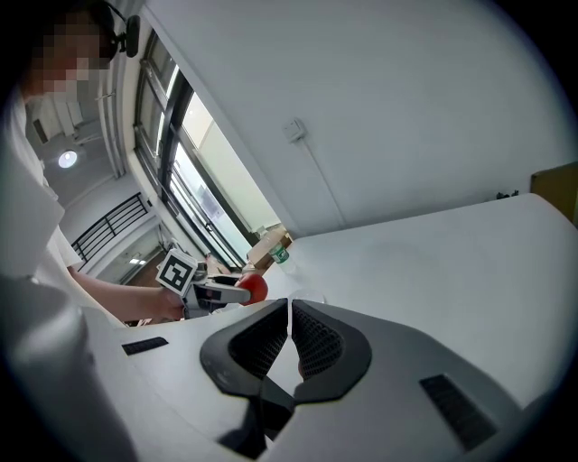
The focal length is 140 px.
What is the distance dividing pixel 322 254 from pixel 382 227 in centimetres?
25.0

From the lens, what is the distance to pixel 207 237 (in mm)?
2457

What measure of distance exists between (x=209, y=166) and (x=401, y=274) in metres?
1.810

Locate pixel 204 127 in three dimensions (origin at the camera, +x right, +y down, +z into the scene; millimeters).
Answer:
(-891, -1073, 1074)

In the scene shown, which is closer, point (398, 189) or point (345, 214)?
point (398, 189)

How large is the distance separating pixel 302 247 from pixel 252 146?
60.6 centimetres

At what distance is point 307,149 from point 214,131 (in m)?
1.086

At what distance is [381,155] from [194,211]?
2541 mm

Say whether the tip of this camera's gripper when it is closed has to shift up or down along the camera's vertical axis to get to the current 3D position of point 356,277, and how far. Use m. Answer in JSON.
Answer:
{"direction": "down", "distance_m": 0.078}

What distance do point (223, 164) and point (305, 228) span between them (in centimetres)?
108.3

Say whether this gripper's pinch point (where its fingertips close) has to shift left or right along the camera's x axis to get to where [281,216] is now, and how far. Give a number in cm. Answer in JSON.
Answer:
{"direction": "left", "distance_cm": 5.1}

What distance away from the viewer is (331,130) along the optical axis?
465 mm

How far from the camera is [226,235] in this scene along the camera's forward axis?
203.1 cm

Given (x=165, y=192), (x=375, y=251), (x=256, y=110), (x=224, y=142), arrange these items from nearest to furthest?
(x=375, y=251), (x=256, y=110), (x=224, y=142), (x=165, y=192)

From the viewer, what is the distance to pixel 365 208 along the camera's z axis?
0.592 meters

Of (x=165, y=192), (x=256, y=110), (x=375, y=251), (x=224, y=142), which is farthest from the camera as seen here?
(x=165, y=192)

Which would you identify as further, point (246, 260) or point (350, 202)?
point (246, 260)

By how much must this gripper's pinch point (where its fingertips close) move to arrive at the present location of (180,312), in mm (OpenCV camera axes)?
(-224, 118, 107)

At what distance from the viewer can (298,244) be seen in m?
0.723

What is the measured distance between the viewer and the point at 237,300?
0.240 meters

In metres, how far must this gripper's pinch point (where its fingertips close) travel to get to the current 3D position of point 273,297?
0.424

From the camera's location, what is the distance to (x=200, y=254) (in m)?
3.204

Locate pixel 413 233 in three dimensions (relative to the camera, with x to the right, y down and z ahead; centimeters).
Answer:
(38.0, 0.7, 34.1)

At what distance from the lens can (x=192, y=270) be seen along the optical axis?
0.210 meters

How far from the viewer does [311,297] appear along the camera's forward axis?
1.255 ft

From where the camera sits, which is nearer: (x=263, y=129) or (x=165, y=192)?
(x=263, y=129)

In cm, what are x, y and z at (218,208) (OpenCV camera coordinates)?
(-96.4, -29.6, 167.9)
